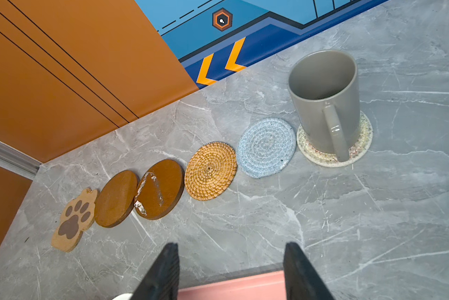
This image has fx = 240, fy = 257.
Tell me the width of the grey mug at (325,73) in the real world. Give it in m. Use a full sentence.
Side to side, the width of the grey mug at (325,73) is about 0.074 m.
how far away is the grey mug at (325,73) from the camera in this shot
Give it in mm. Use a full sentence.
The grey mug at (325,73) has a depth from the camera of 311 mm.
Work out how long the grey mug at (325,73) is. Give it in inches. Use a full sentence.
At full length, the grey mug at (325,73) measures close to 5.1 in.
